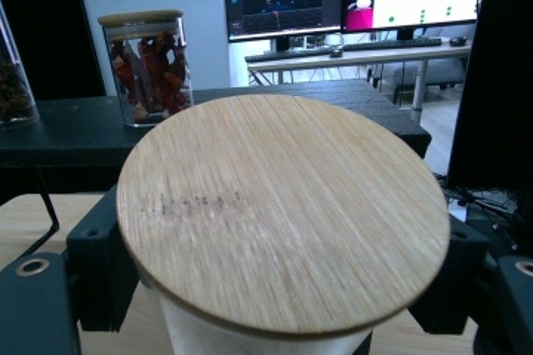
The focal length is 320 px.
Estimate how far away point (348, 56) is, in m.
1.430
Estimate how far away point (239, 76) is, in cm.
185.6
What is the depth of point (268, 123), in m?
0.097
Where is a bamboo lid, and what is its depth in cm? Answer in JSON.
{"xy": [282, 212], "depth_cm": 7.0}
